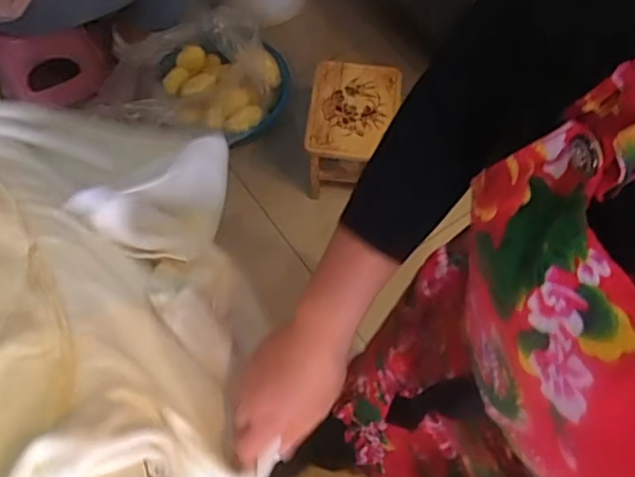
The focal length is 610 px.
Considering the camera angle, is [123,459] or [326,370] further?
[326,370]

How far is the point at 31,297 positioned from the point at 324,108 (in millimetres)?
993

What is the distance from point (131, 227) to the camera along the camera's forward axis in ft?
1.826

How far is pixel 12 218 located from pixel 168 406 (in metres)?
0.200

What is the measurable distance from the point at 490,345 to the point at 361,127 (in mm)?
1085

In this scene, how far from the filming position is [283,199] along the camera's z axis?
5.066ft

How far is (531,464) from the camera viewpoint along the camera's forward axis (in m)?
0.343

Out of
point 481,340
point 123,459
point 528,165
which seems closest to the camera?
point 528,165

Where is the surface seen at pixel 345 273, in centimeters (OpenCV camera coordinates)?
(2.3, 2.7, 48.2)

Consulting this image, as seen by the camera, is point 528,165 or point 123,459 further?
point 123,459

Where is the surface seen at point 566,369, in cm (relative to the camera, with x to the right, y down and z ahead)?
(10.3, 5.4, 24.8)

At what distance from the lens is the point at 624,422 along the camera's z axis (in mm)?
231

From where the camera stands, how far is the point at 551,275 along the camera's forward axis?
23.8 centimetres

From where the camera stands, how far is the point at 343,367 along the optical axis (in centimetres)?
49.1

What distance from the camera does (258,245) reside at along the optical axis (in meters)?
1.484

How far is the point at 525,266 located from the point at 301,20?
167.2 centimetres

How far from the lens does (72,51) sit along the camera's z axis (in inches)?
60.56

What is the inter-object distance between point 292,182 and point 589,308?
1421 millimetres

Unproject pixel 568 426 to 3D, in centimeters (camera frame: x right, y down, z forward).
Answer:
(10.9, 8.1, 26.3)

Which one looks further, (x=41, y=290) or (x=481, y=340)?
(x=41, y=290)

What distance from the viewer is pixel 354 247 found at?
479mm

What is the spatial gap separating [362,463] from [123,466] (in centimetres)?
40.7

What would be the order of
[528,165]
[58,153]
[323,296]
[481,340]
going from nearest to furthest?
1. [528,165]
2. [481,340]
3. [323,296]
4. [58,153]
